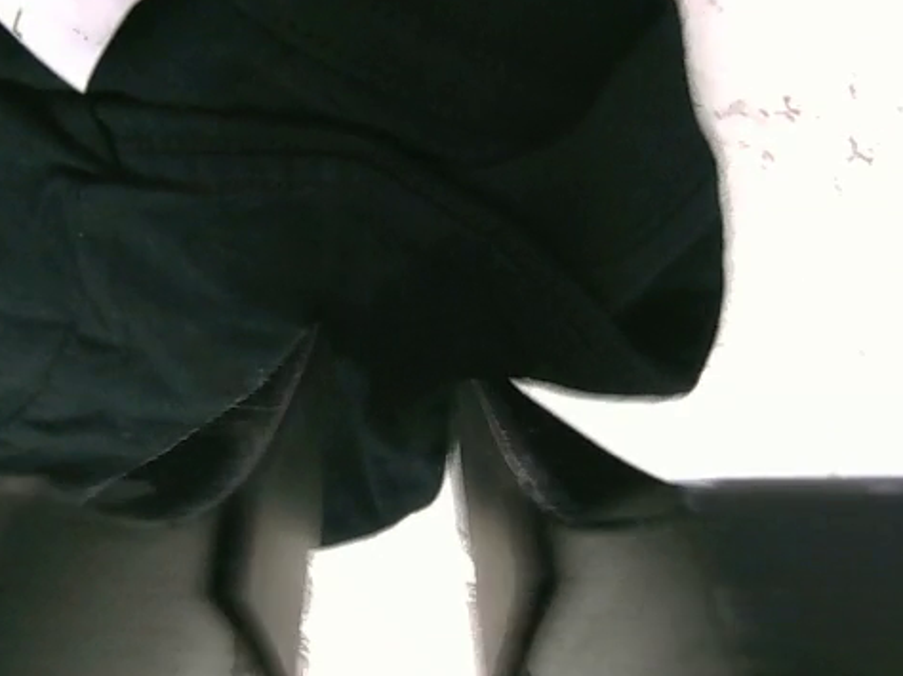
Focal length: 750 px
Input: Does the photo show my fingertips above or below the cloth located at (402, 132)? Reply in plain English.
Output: The fingertips appear below the cloth located at (402, 132) in the photo.
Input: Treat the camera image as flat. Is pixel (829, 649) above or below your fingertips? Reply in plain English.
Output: Pixel (829, 649) appears below the fingertips in the camera image.
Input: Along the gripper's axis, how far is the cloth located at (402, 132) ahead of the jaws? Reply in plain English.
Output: 0.009 m along the approach axis.
